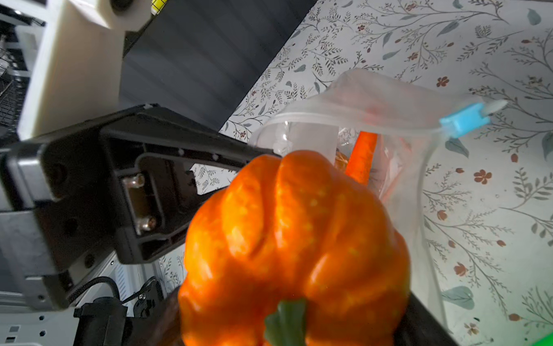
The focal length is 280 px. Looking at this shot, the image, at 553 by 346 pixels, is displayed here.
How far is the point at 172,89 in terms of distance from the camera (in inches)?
24.61

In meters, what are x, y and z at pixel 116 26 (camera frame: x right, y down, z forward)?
(-0.072, -0.062, 0.123)

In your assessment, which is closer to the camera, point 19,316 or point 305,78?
point 19,316

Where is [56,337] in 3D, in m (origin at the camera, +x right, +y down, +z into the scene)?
(-0.284, 0.197, 0.398)

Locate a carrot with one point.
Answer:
[361, 155]

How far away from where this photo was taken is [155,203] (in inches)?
5.56

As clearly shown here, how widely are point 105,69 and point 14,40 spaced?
0.128 feet

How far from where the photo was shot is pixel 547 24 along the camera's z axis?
310mm

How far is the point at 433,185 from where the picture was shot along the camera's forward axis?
1.090 feet

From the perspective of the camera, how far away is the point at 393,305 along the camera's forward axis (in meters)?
0.076

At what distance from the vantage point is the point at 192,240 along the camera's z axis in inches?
3.29

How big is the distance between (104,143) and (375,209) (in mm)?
112

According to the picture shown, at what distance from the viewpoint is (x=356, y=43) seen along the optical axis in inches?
19.78

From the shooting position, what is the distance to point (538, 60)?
11.94 inches

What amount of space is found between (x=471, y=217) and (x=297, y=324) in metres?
0.306

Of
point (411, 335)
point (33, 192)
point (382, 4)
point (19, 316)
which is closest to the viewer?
point (411, 335)

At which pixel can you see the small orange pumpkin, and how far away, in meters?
(297, 245), 0.075 meters

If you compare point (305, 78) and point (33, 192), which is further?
point (305, 78)

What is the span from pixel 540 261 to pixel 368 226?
0.950 ft
